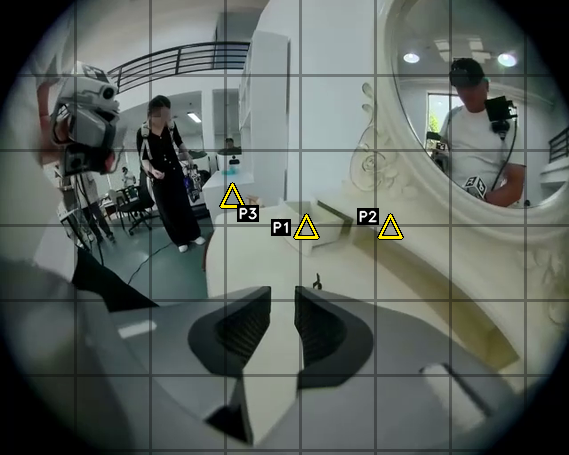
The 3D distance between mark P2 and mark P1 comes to 0.170 meters.
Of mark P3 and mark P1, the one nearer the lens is mark P1.
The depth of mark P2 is 0.221 meters.
